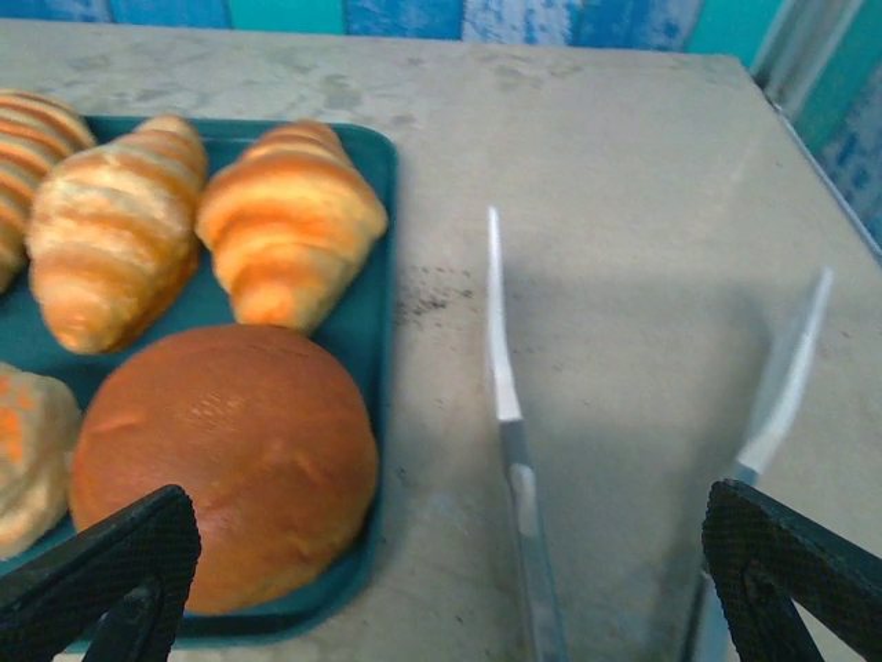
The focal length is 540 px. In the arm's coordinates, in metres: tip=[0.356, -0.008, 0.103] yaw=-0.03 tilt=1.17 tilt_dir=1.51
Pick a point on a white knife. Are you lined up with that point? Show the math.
White knife: at (525, 513)
Going straight down, the gripper lands at: (430, 622)
Gap right in the image ≈ 0.027 m
Gap up in the image ≈ 0.026 m
Image right, in the arm's axes = (cos(yaw), sin(yaw)) = (cos(-0.03), sin(-0.03)) = (1.000, -0.030)
Image up, in the arm's axes = (-sin(yaw), cos(yaw)) = (0.030, 1.000)
Move = gap right * image right + gap up * image up = 0.027 * (1.000, -0.030) + 0.026 * (0.030, 1.000) = (0.028, 0.025) m
Goal = tip + move = (0.356, -0.008) + (0.028, 0.025) = (0.384, 0.017) m
Distance to move = sqrt(0.028^2 + 0.025^2) = 0.038 m
Lined up (within 0.02 m)? 0.038 >= 0.02, so no
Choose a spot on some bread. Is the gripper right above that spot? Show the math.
Bread: at (243, 414)
Going straight down, the gripper lands at: (430, 622)
Gap right in the image ≈ -0.056 m
Gap up in the image ≈ 0.042 m
Image right, in the arm's axes = (cos(yaw), sin(yaw)) = (cos(-0.03), sin(-0.03)) = (1.000, -0.030)
Image up, in the arm's axes = (-sin(yaw), cos(yaw)) = (0.030, 1.000)
Move = gap right * image right + gap up * image up = -0.056 * (1.000, -0.030) + 0.042 * (0.030, 1.000) = (-0.055, 0.044) m
Goal = tip + move = (0.356, -0.008) + (-0.055, 0.044) = (0.301, 0.036) m
Distance to move = sqrt((-0.055)^2 + 0.044^2) = 0.070 m
Lined up (within 0.02 m)? 0.070 >= 0.02, so no
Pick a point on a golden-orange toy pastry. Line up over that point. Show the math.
Golden-orange toy pastry: at (112, 240)
Going straight down, the gripper lands at: (430, 622)
Gap right in the image ≈ -0.131 m
Gap up in the image ≈ 0.124 m
Image right, in the arm's axes = (cos(yaw), sin(yaw)) = (cos(-0.03), sin(-0.03)) = (1.000, -0.030)
Image up, in the arm's axes = (-sin(yaw), cos(yaw)) = (0.030, 1.000)
Move = gap right * image right + gap up * image up = -0.131 * (1.000, -0.030) + 0.124 * (0.030, 1.000) = (-0.127, 0.128) m
Goal = tip + move = (0.356, -0.008) + (-0.127, 0.128) = (0.229, 0.120) m
Distance to move = sqrt((-0.127)^2 + 0.128^2) = 0.180 m
Lined up before moving (within 0.02 m)? 0.180 >= 0.02, so no
